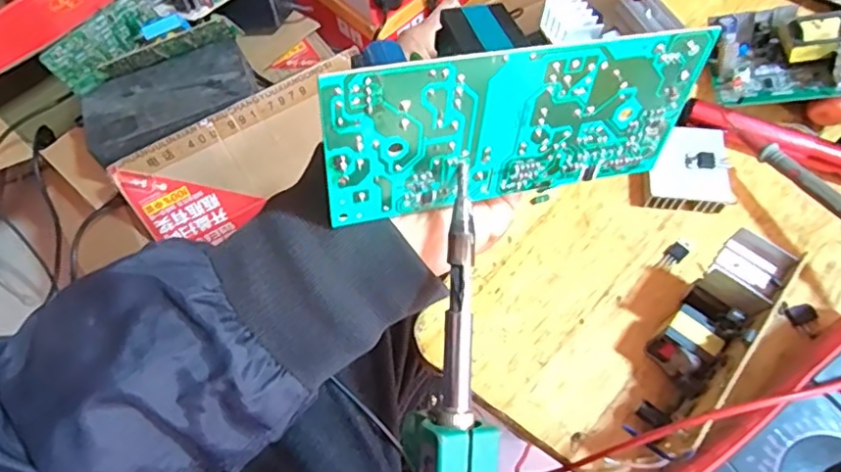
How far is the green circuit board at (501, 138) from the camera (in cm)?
22.8
